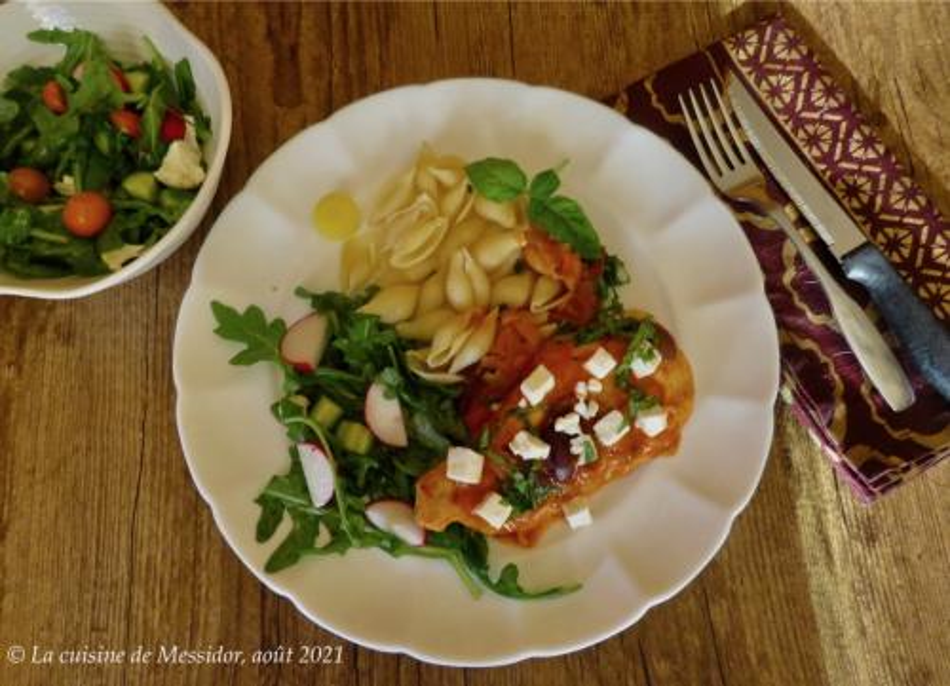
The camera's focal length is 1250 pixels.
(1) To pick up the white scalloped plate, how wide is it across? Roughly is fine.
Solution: Approx. 273 mm
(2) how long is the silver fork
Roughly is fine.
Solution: Approx. 184 mm
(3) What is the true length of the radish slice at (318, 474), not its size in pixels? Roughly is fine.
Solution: Approx. 27 mm
